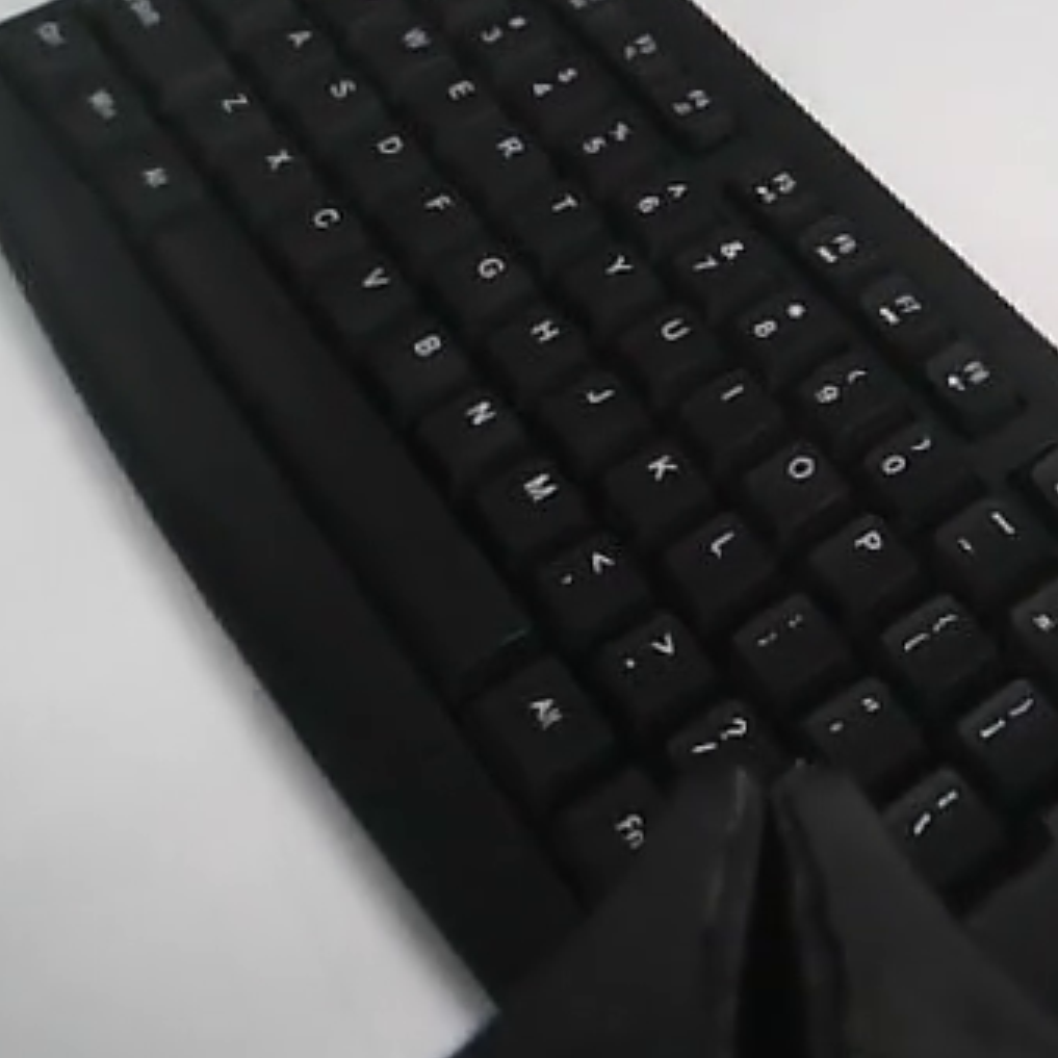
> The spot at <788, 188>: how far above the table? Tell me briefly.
It's 0.018 m up.
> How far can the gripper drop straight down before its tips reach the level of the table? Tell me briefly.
The drop is 0.115 m.
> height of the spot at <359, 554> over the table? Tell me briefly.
Its height is 0.016 m.
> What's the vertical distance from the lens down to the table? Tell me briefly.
The camera is at 0.235 m.
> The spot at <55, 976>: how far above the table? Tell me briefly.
It's 0.000 m up.
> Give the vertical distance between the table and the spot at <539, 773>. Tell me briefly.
Its height is 0.016 m.
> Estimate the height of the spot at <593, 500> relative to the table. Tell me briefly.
It's 0.015 m up.
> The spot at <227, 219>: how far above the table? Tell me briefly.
It's 0.018 m up.
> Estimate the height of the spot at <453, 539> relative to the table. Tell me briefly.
It's 0.018 m up.
